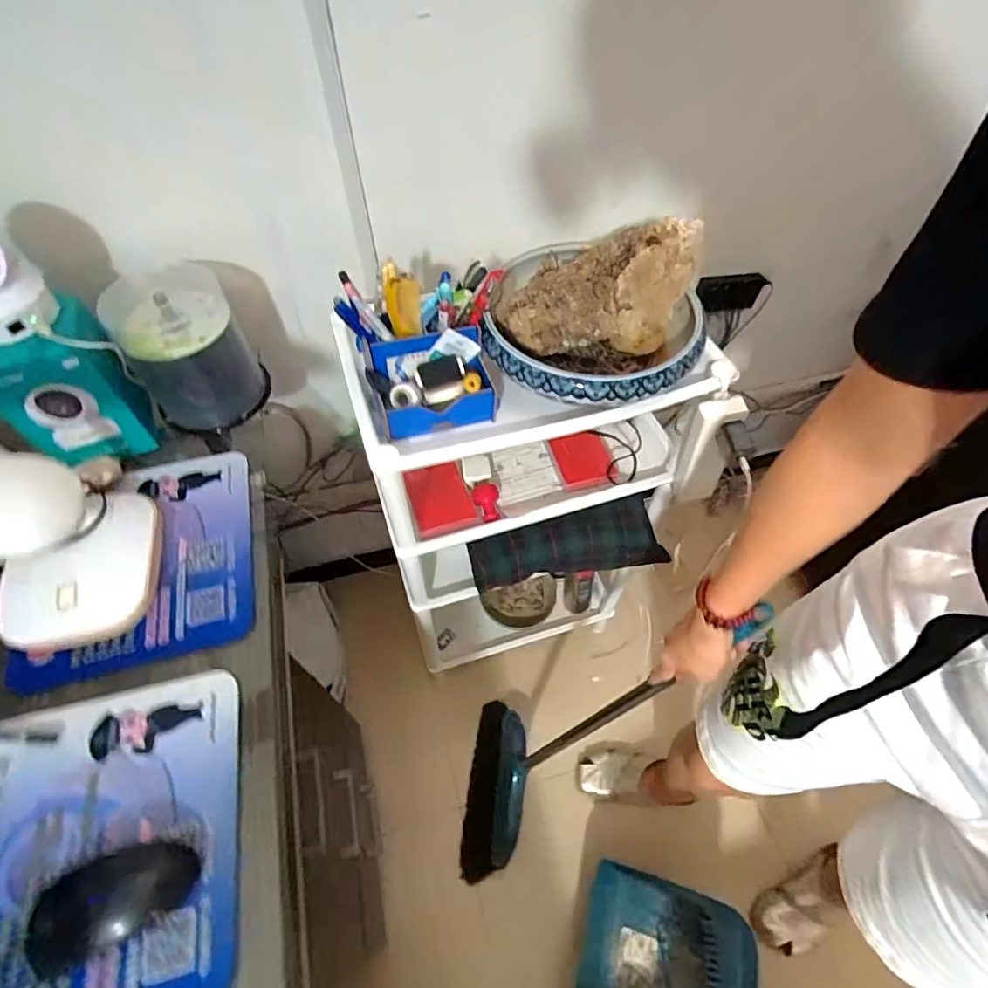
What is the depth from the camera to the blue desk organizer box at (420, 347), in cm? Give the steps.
Opposite edges: (371, 408), (494, 385)
Physical size across the line of sight: about 14.0 cm
Apparent size = sqrt((494 - 371)^2 + (408 - 385)^2) = 125 px
Focal length: about 530 px
Distance from the camera = focal length * physical size / apparent size = 530 * 14.0 / 125 = 59.4 cm
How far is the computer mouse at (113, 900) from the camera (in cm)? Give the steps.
Opposite edges: (25, 947), (199, 854)
Physical size across the line of sight: about 14.4 cm
Apparent size = sqrt((199 - 25)^2 + (947 - 854)^2) = 197 px
Distance from the camera = focal length * physical size / apparent size = 530 * 14.4 / 197 = 38.7 cm
